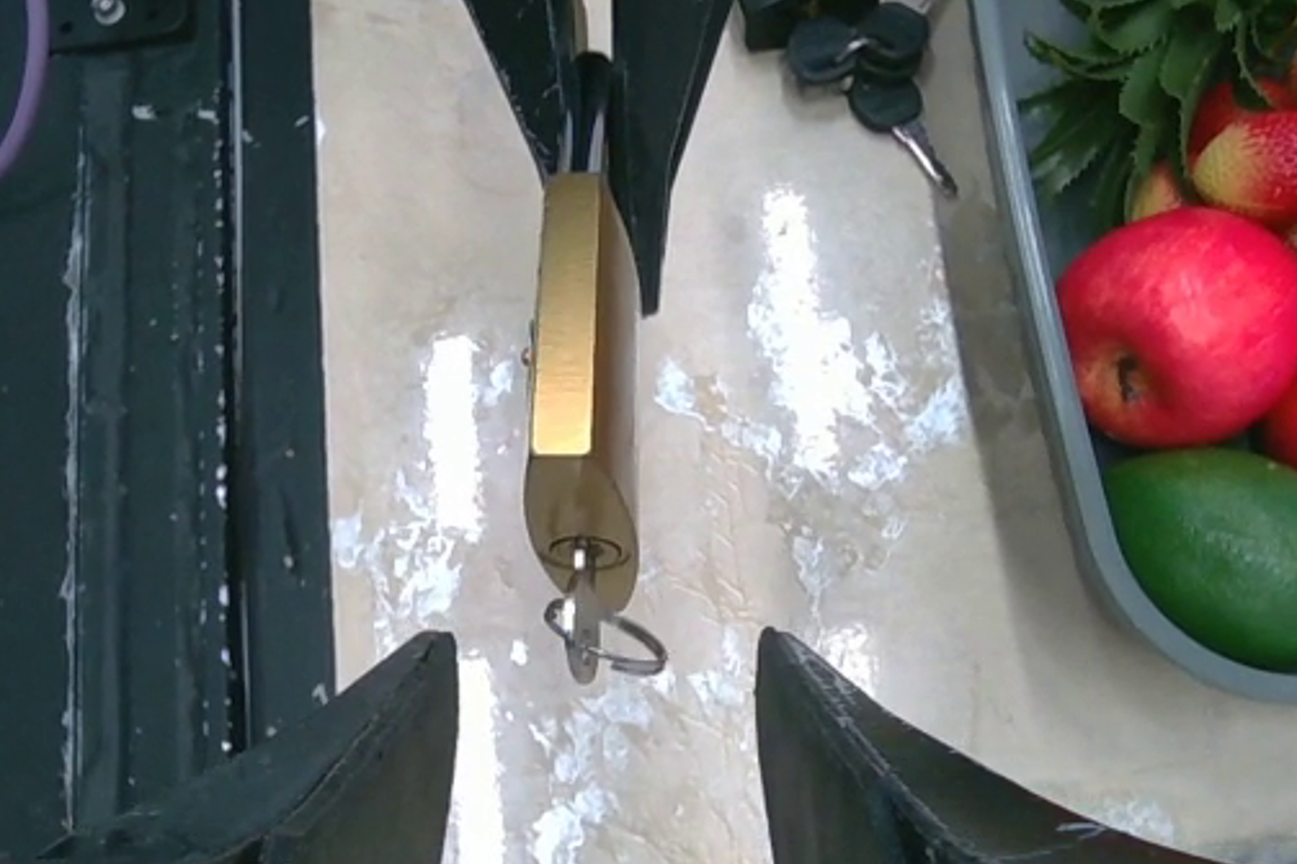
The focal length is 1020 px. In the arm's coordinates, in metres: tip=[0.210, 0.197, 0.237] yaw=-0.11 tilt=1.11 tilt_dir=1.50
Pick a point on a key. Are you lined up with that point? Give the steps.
Key: pixel (826, 45)
Spot straight below the gripper: (659, 724)
Gap right in the picture ≈ 0.071 m
Gap up in the picture ≈ 0.262 m
Picture right, in the arm's axes = (cos(yaw), sin(yaw)) = (cos(-0.11), sin(-0.11)) = (0.994, -0.110)
Picture up, in the arm's axes = (-sin(yaw), cos(yaw)) = (0.110, 0.994)
Move = gap right × picture right + gap up × picture up = 0.071 × (0.994, -0.110) + 0.262 × (0.110, 0.994) = (0.099, 0.253) m
Target = tip + move = (0.210, 0.197) + (0.099, 0.253) = (0.309, 0.450) m
Length of the move = √(0.099² + 0.253²) = 0.272 m
Lined up (within 0.02 m)? 0.272 ≥ 0.02, so no
